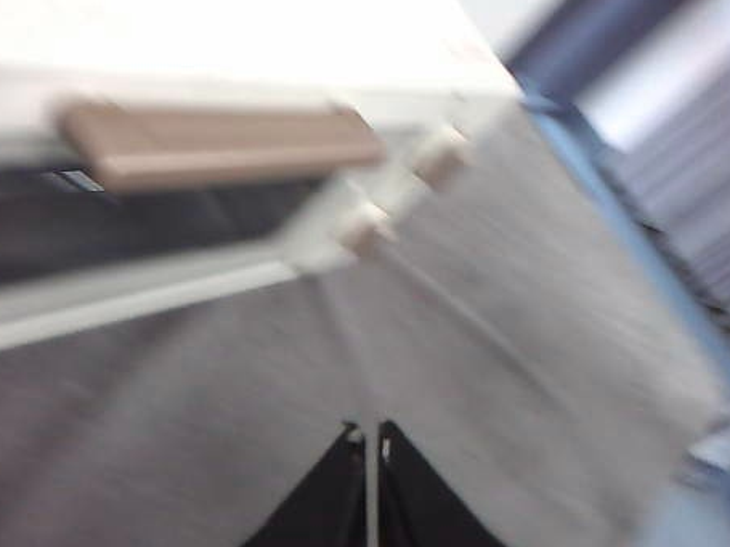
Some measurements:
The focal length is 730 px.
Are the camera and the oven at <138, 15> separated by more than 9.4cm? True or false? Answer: True.
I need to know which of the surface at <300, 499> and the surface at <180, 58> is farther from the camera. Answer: The surface at <180, 58>.
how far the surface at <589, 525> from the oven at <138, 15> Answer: About 51.3cm.
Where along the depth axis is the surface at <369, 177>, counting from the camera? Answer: About 41.0cm.
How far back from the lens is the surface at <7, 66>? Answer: About 19.0cm.
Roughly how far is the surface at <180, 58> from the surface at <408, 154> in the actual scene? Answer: About 19.3cm.
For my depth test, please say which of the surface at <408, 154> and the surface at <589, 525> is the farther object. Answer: The surface at <589, 525>.
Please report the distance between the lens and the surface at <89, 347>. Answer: About 39.6cm.
